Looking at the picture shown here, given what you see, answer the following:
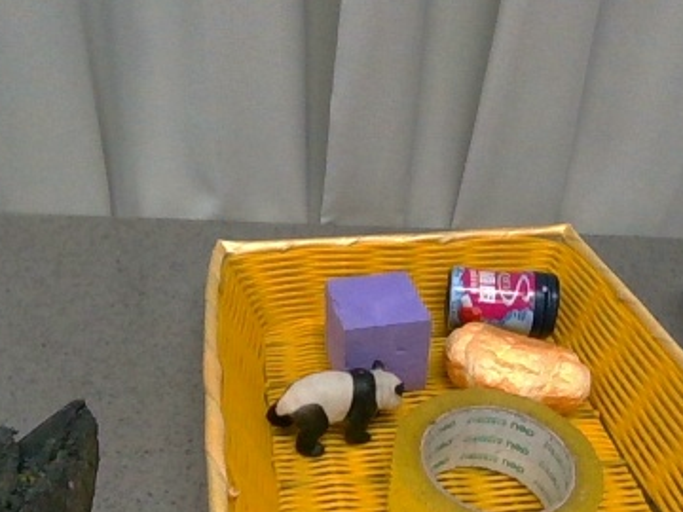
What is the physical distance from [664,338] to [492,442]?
0.14 metres

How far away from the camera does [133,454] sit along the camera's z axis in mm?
464

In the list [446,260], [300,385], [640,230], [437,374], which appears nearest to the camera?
[300,385]

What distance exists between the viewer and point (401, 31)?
62.7 centimetres

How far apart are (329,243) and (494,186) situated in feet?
0.69

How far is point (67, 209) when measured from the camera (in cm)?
72.5

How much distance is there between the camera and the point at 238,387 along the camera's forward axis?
0.45 metres

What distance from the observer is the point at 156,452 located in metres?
0.47

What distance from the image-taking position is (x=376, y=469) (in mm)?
462

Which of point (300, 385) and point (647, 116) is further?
point (647, 116)

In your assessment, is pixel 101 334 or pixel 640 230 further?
pixel 640 230

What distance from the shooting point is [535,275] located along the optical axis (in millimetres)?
566

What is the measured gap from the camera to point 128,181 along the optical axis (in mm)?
722

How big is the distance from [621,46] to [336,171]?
0.27 metres

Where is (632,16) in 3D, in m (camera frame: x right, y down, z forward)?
(0.246, -0.202, 0.648)

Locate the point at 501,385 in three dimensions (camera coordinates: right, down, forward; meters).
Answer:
(0.101, 0.082, 0.476)

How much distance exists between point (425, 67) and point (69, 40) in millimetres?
302

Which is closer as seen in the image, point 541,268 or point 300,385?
point 300,385

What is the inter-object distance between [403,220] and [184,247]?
0.21 meters

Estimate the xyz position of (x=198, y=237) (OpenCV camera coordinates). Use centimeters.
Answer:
(-13.3, -1.6, 70.6)

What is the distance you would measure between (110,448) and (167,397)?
2.20 inches

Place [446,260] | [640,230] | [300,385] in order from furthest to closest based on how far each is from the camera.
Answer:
[640,230] → [446,260] → [300,385]

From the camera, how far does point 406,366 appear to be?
1.642 ft
